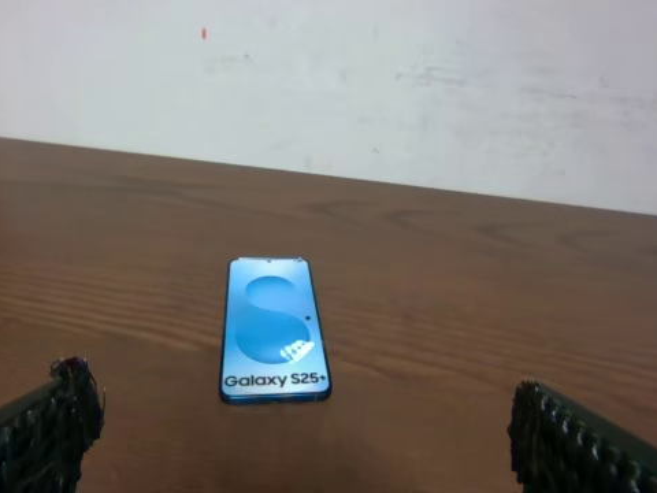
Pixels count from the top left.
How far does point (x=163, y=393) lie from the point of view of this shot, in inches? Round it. Around 11 inches.
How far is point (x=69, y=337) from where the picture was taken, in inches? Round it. Around 12 inches.
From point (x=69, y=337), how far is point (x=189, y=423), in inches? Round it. Around 5 inches.
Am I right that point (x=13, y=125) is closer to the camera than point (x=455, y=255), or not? No.
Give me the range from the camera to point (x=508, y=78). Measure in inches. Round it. Around 22 inches.
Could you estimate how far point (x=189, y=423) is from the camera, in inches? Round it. Around 11 inches.
